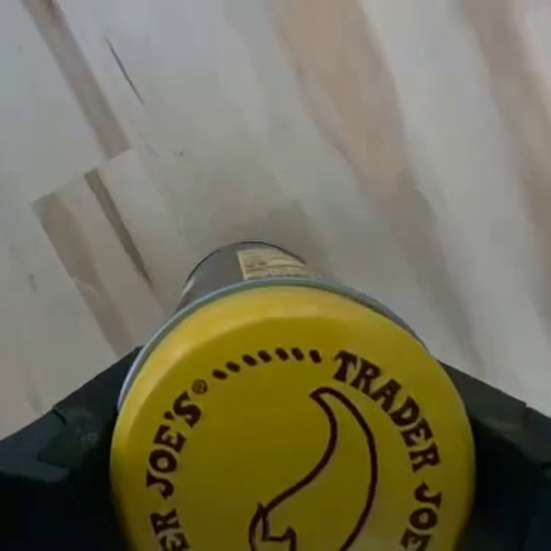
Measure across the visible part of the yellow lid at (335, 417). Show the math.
Actual span ~ 4.8 cm
Edge pixels: (118, 419), (465, 417)
Span in pixels = sqrt((465 - 118)**2 + (419 - 417)**2) = 347 px
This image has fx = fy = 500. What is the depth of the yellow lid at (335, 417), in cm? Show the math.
Depth = focal length * actual span / span in pixels = 500 * 4.8 / 347 = 6.9 cm
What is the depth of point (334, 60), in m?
0.168
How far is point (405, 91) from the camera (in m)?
0.169
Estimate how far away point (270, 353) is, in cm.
6.6
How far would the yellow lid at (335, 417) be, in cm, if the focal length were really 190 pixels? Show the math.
Depth = focal length * actual span / span in pixels = 190 * 4.8 / 347 = 2.6 cm
